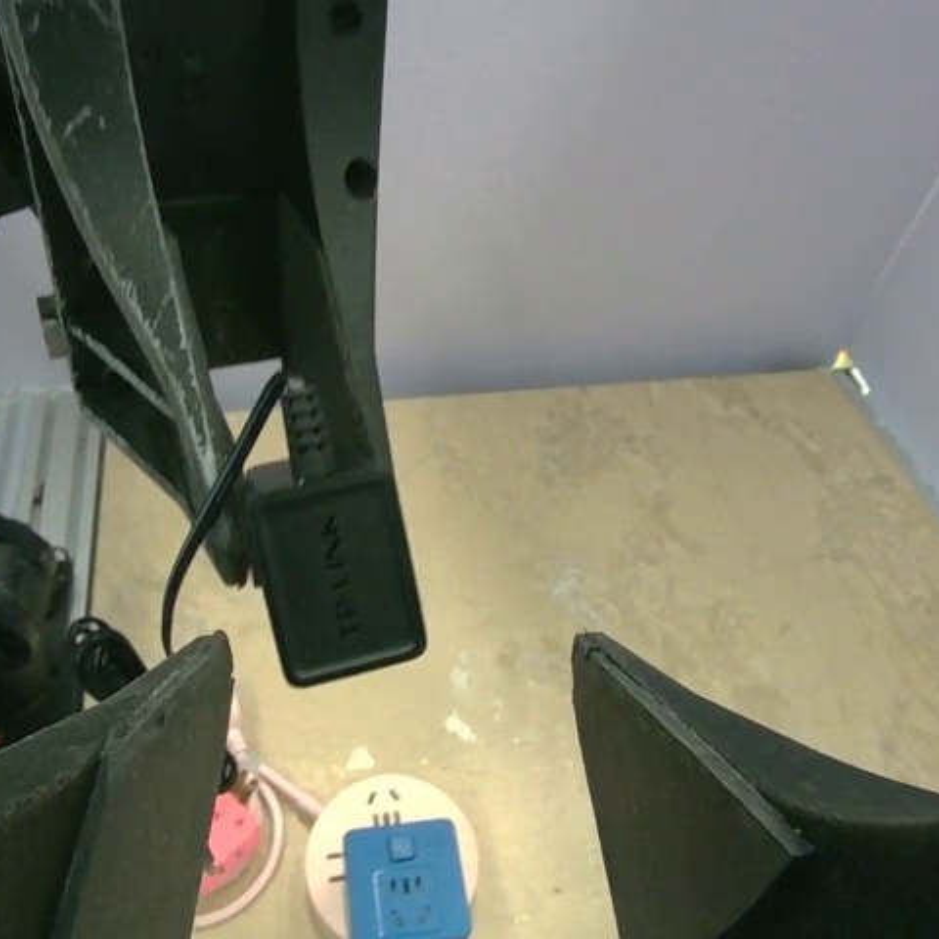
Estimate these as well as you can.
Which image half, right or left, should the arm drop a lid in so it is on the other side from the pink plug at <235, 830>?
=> right
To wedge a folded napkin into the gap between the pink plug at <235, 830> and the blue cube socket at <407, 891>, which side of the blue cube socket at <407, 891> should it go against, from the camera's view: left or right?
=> left
